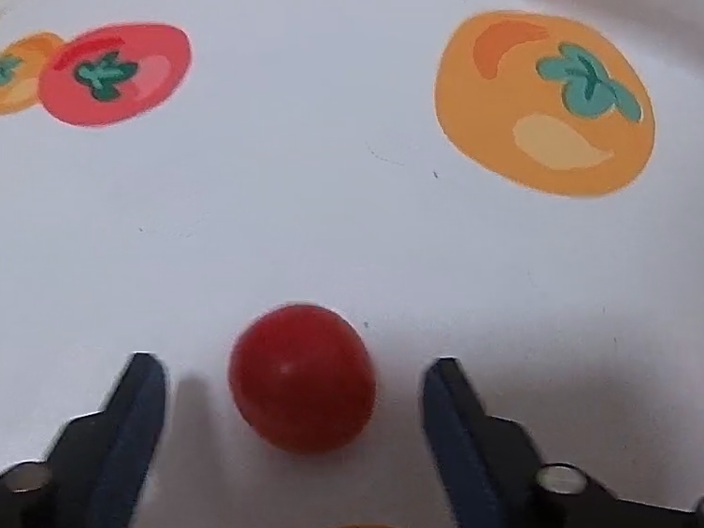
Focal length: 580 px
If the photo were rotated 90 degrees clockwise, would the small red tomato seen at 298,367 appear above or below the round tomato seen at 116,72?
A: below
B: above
A: below

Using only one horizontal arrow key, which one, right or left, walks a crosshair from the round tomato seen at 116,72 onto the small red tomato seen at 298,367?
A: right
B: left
A: right

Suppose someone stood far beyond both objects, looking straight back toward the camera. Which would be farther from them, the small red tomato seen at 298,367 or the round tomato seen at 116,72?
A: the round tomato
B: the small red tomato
B: the small red tomato

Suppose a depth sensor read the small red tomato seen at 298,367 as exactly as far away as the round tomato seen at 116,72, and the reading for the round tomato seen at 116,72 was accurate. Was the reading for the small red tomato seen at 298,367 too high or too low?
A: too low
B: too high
B: too high

